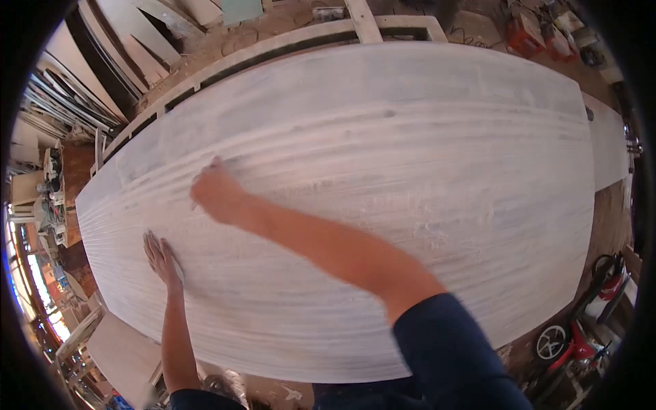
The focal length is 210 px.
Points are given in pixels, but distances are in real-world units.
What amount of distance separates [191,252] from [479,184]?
0.571 metres

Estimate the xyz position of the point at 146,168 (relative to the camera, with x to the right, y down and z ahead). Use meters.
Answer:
(-0.460, -0.095, 0.377)

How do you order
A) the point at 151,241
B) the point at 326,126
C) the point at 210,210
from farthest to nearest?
1. the point at 151,241
2. the point at 326,126
3. the point at 210,210

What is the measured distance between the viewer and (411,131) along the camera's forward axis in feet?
0.938

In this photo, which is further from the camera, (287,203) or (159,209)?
(159,209)

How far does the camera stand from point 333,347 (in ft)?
1.184

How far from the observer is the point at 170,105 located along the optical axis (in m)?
0.397

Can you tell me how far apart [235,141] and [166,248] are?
31.0cm

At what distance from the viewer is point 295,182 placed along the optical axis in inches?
12.74

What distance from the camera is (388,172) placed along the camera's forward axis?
0.994 feet

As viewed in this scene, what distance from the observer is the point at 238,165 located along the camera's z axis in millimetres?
332

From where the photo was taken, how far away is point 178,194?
1.189 ft

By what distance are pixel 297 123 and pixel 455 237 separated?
0.320m

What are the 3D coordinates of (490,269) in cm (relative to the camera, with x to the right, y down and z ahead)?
(30.8, 12.0, 29.8)

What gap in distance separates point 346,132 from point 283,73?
151mm

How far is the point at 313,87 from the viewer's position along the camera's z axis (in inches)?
11.58

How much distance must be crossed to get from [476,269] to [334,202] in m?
0.290

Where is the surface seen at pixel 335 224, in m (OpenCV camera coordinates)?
(0.009, 0.023, 0.264)

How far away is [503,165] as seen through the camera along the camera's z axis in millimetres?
265

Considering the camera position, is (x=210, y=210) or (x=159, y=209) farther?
(x=159, y=209)

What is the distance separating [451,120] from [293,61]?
0.896 feet

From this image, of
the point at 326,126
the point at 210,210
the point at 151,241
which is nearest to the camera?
the point at 210,210

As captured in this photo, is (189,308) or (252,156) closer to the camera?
(252,156)
